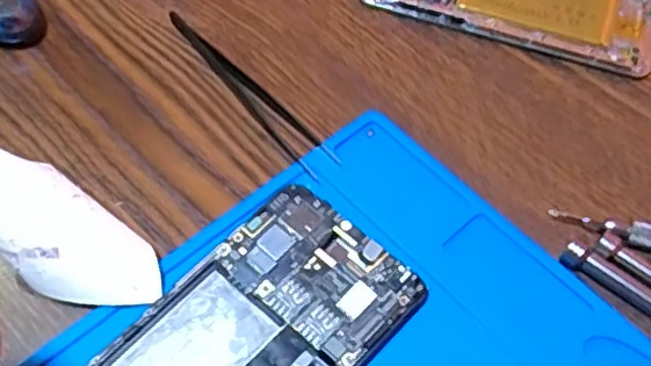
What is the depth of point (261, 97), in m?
0.315
